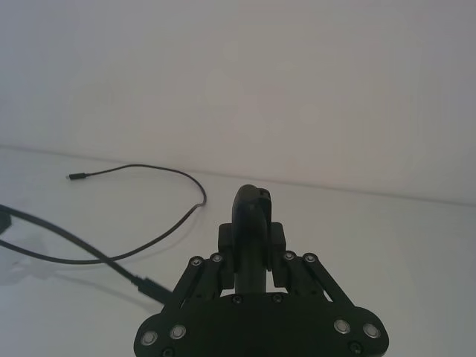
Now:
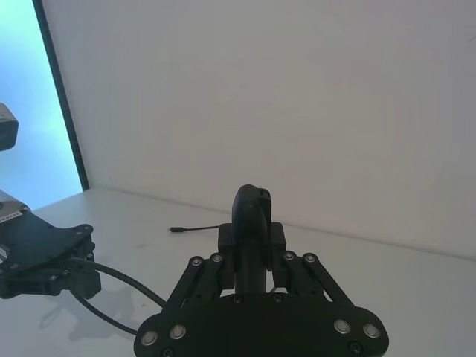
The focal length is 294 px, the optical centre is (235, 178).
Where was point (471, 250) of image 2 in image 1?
[367, 185]
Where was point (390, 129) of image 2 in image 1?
[300, 62]
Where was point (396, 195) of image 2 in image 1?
[304, 134]
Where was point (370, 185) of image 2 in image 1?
[280, 123]
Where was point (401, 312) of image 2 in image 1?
[304, 239]
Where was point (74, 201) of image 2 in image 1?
out of view
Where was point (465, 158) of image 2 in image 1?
[365, 93]
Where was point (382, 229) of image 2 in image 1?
[291, 169]
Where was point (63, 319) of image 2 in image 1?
out of view
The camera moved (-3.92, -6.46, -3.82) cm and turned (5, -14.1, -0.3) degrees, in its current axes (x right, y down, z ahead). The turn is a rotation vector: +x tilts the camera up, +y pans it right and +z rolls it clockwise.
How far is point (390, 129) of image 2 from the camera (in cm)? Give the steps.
In image 1: (300, 62)
Lens distortion: small
Corrected for the turn = (300, 62) rotated by (-5, 14.1, 0.3) degrees = (379, 82)
Shift in y = 82 - 129 = -47 px
Pixels from centre = 82 - 178 = -96 px
Depth = (focal length * move down - pixels from centre * move ahead) / shift = (294 * (-6.46) - (-96) * (-3.82)) / (-47) = (-1899.24 - 366.72) / (-47) = -2265.96 / (-47) = 48.2 cm
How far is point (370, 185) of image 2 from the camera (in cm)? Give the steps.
In image 1: (280, 123)
Lens distortion: small
Corrected for the turn = (280, 123) rotated by (-5, 14.1, 0.3) degrees = (358, 147)
Shift in y = 147 - 185 = -38 px
Pixels from centre = 147 - 178 = -31 px
Depth = (focal length * move down - pixels from centre * move ahead) / shift = (294 * (-6.46) - (-31) * (-3.82)) / (-38) = (-1899.24 - 118.42) / (-38) = -2017.66 / (-38) = 53.1 cm
